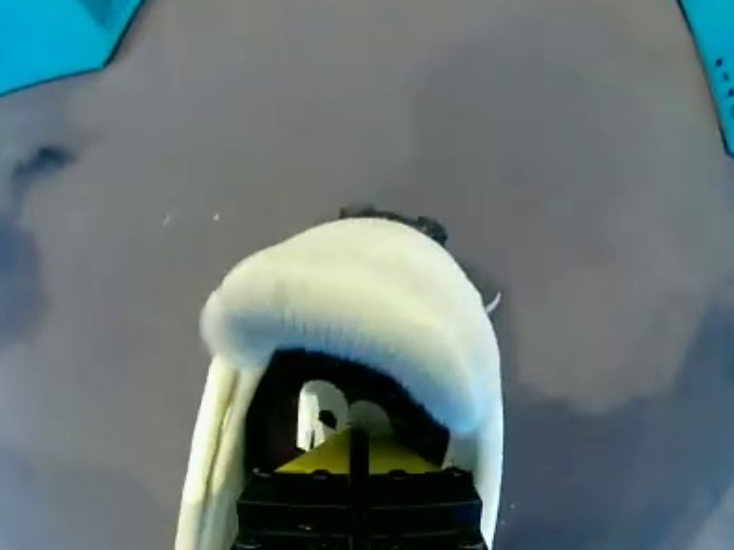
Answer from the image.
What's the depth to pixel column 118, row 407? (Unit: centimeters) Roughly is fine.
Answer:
Approximately 16 centimeters.
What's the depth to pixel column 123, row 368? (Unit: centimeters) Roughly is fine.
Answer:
Approximately 16 centimeters.
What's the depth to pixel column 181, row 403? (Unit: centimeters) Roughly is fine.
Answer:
Approximately 16 centimeters.
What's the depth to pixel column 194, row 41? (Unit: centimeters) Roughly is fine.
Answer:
Approximately 19 centimeters.
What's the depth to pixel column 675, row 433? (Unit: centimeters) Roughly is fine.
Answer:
Approximately 15 centimeters.
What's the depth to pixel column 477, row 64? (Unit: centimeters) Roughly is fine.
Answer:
Approximately 18 centimeters.
